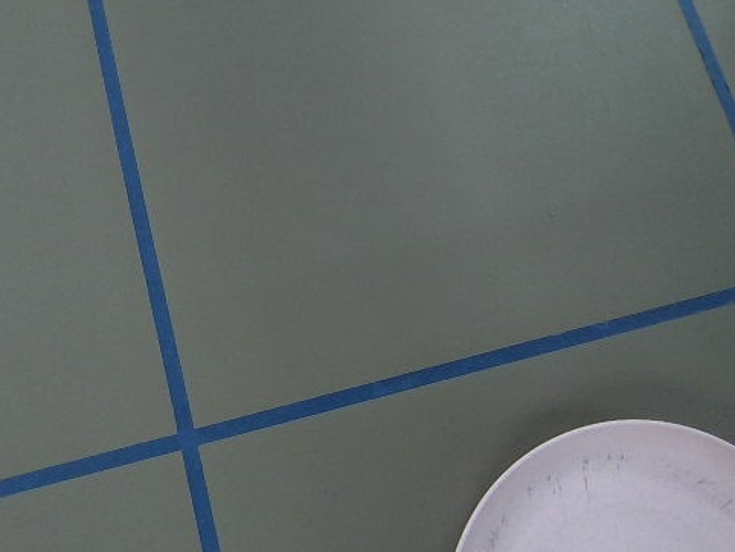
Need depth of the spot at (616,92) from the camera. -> roughly 49.2 cm
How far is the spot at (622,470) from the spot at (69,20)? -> roughly 45.9 cm
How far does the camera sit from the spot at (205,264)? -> roughly 44.2 cm
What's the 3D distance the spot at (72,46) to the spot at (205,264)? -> roughly 17.9 cm
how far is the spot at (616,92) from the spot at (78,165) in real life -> roughly 36.1 cm
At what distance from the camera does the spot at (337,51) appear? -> roughly 48.5 cm
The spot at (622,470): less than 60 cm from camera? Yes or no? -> yes
